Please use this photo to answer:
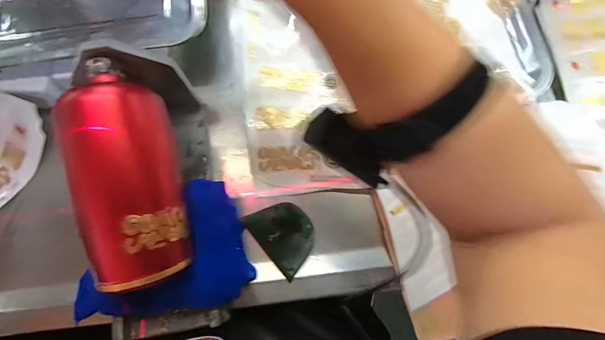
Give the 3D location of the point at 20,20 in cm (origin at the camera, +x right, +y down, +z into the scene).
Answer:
(-33.6, -17.9, 37.1)

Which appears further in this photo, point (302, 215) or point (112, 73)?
point (302, 215)

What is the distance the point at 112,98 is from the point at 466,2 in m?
0.431

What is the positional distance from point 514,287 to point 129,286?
0.258 metres

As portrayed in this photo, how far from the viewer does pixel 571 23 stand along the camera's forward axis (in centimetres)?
42.4

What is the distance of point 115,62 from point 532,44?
462mm

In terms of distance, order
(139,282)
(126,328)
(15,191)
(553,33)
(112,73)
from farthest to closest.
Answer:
(553,33), (15,191), (126,328), (112,73), (139,282)

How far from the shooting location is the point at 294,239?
335 mm

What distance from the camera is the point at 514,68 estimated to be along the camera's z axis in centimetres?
36.8

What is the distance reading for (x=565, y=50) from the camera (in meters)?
0.421

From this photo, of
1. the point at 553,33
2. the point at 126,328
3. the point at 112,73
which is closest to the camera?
the point at 112,73

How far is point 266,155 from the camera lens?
1.159ft

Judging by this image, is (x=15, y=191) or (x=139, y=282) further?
(x=15, y=191)

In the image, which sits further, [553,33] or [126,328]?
[553,33]

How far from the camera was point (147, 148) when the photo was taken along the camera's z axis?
262 mm

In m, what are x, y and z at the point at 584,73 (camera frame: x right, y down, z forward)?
(0.379, -0.129, 0.418)

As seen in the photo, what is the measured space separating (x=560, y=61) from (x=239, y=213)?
469 millimetres

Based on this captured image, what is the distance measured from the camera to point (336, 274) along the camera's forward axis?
33.6cm

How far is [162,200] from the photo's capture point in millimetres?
273

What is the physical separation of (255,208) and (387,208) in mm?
146

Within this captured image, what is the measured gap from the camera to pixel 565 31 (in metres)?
0.423

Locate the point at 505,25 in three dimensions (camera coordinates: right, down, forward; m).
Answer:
(0.257, -0.183, 0.393)

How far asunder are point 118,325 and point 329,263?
213mm
